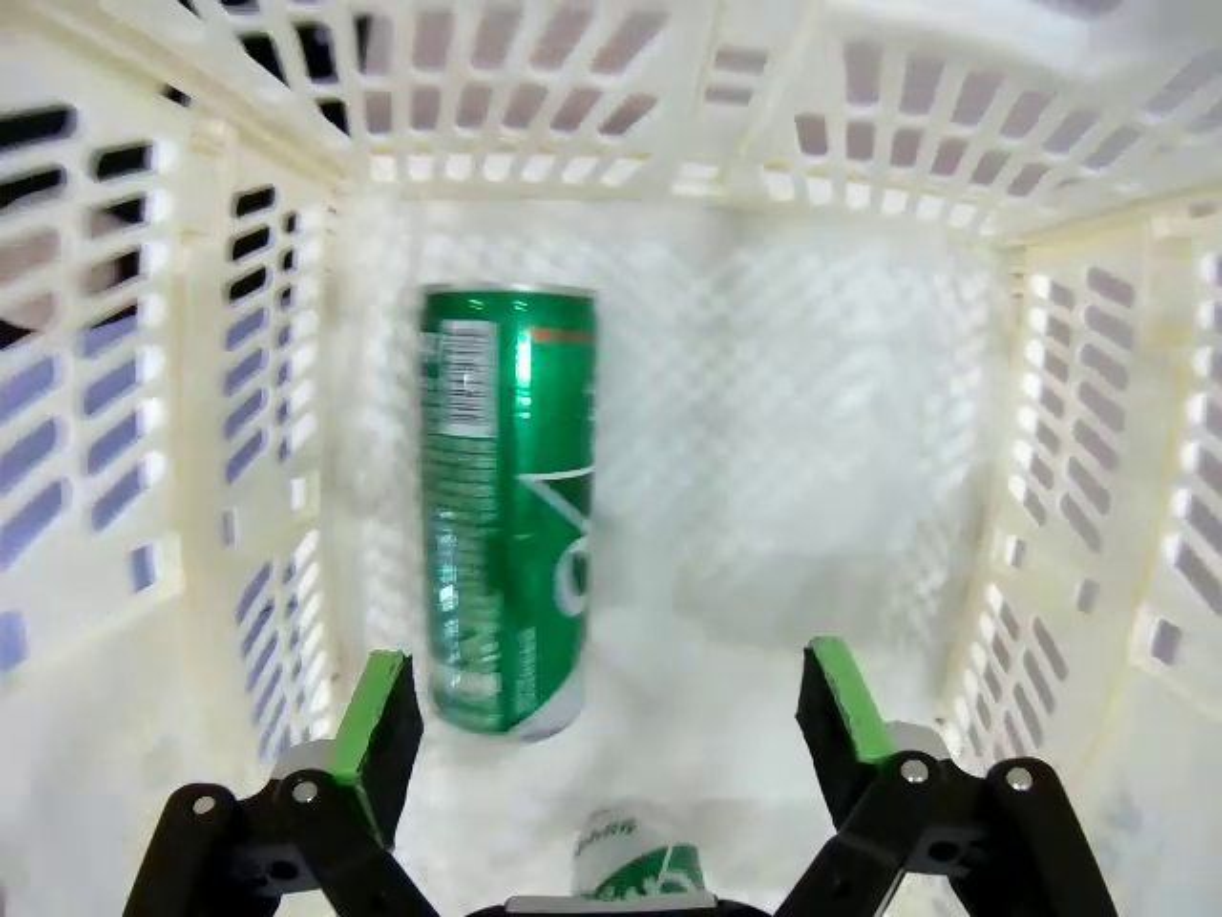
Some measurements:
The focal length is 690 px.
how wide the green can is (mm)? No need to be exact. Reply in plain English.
Approximately 45 mm.
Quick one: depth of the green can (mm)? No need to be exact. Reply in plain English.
174 mm from the camera.
